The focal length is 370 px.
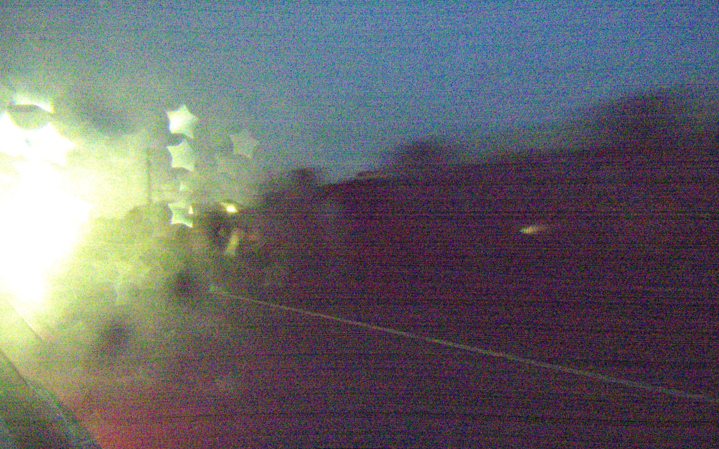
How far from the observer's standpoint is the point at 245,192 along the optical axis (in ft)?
208

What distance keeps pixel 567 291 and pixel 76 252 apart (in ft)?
103

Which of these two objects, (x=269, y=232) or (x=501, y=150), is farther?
(x=269, y=232)

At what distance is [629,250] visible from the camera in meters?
4.93

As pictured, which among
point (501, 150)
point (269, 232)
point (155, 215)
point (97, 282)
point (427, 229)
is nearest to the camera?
point (501, 150)

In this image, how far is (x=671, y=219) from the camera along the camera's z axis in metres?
4.61

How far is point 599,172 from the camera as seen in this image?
5081mm

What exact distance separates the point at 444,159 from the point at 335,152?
3.44m

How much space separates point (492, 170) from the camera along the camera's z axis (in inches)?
240

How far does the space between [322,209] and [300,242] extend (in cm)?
115

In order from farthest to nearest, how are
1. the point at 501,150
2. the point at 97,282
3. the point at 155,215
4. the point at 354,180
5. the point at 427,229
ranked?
the point at 155,215 > the point at 97,282 > the point at 354,180 > the point at 427,229 > the point at 501,150

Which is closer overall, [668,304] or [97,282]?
[668,304]

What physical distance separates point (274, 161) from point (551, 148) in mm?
6711

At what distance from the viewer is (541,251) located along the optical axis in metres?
5.58

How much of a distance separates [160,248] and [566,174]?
16.9 meters

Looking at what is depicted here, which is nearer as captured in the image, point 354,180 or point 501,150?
point 501,150

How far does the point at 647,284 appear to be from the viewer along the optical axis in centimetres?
471

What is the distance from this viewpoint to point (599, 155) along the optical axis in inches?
200

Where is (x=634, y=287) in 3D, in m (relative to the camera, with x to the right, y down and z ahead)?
(3.41, 0.76, 4.54)

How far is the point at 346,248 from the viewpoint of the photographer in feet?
27.3

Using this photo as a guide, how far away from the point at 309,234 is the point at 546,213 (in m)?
5.25

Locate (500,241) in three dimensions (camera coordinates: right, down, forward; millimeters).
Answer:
(2357, 293, 6011)

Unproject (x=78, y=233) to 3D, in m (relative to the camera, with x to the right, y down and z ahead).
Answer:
(-22.83, 0.84, 30.90)
